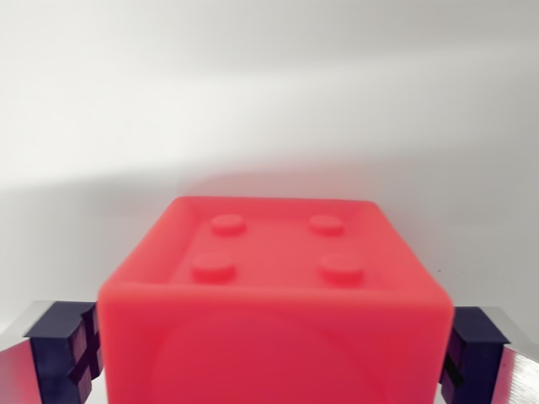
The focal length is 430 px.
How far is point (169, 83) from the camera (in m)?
0.105
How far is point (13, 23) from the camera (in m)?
0.102
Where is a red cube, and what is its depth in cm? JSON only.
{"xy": [248, 300], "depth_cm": 6.7}
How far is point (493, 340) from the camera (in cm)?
8.8
